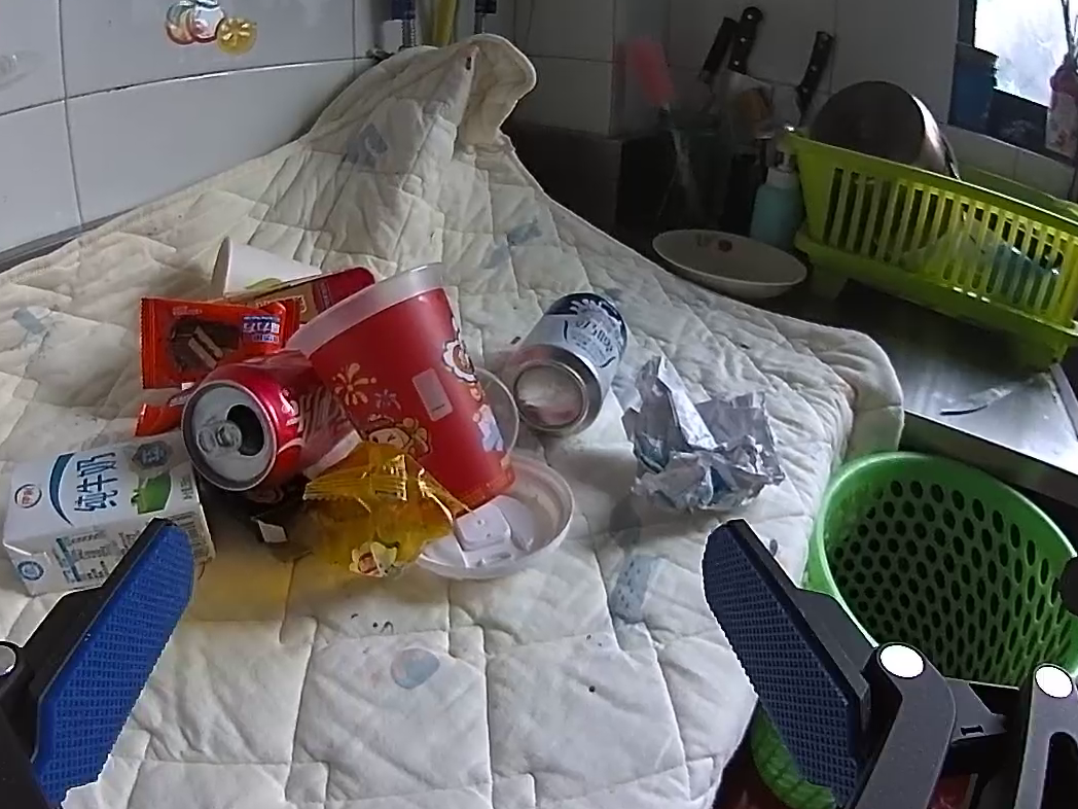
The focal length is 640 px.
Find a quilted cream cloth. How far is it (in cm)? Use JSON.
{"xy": [342, 709], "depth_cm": 22.7}
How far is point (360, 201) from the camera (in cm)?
57.2
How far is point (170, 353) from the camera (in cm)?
39.9
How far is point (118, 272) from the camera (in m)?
0.460
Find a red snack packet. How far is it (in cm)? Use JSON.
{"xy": [200, 341], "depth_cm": 40.2}
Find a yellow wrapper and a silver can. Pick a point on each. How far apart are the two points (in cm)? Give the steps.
Yellow wrapper: pixel (374, 496), depth: about 25.5 cm
Silver can: pixel (568, 359), depth: about 37.7 cm
Offset in the image plane: about 11.5 cm
Depth offset = 37.7 - 25.5 = 12.2 cm
Total distance = sqrt(offset in the image plane^2 + depth offset^2) = sqrt(11.5^2 + 12.2^2) = 16.8 cm
